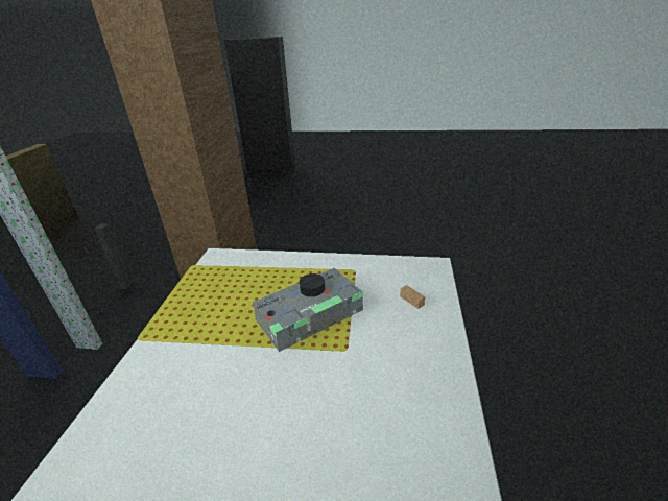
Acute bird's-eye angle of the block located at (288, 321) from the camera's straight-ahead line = 58 degrees
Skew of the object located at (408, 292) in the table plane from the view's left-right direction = 54 degrees
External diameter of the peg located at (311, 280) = 5.4 cm
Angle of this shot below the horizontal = 32 degrees
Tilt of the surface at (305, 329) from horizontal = 90 degrees
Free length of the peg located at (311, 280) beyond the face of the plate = 2.2 cm
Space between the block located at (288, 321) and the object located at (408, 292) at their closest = 9.7 cm
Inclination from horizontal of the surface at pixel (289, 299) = 0 degrees
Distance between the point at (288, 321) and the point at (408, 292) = 27.9 cm
